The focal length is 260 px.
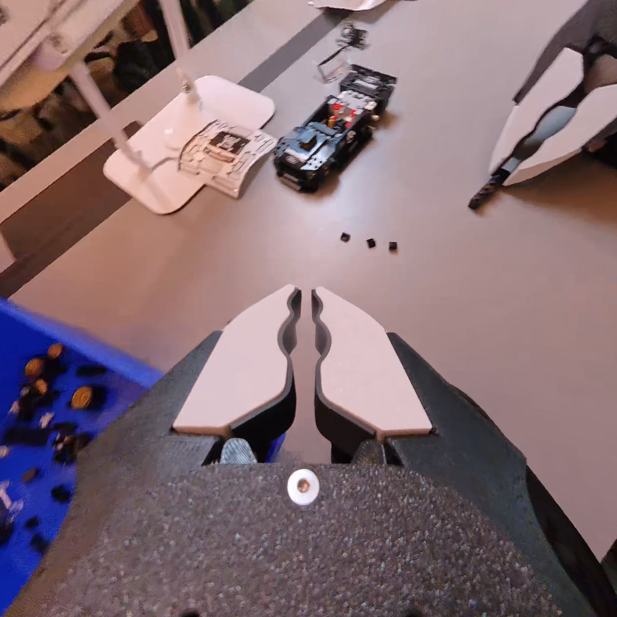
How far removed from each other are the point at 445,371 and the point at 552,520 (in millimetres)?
106

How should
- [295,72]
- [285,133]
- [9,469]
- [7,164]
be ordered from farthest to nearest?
[7,164]
[295,72]
[285,133]
[9,469]

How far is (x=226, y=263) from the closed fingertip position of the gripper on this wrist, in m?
0.18

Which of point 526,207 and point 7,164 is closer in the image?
point 526,207

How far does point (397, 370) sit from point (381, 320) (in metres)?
0.17

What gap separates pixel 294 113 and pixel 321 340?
376 mm

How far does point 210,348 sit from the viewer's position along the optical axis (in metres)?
0.09

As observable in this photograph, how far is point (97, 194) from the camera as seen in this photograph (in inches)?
14.32

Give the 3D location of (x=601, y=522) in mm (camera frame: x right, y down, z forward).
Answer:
(198, 144, 175)

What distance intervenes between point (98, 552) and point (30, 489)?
326mm

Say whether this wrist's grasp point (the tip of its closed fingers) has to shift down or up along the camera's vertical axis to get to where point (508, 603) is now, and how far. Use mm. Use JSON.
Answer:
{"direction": "down", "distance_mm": 52}

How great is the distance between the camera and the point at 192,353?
0.09 m

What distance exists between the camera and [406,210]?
278 mm

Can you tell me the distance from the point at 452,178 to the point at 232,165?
0.26 m

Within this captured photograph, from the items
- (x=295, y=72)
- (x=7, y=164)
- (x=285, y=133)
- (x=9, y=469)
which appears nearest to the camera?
(x=9, y=469)

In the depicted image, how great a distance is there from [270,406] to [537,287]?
27.2cm

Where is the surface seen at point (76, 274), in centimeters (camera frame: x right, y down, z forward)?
(-28.7, -4.2, 32.1)

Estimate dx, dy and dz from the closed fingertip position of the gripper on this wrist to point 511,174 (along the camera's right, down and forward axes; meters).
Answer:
(0.199, -0.121, 0.109)

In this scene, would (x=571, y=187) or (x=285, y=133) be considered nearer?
(x=571, y=187)

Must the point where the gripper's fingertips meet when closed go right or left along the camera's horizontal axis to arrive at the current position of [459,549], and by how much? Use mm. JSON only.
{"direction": "right", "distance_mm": 26}

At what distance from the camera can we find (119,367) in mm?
157

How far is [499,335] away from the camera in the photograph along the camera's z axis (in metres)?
0.22

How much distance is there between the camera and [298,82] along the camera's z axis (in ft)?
1.23

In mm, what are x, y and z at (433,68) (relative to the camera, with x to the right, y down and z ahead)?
(163, -315, 340)

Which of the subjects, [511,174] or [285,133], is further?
[285,133]

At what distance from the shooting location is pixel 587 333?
0.21 metres

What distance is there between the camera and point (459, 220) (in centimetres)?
26.4
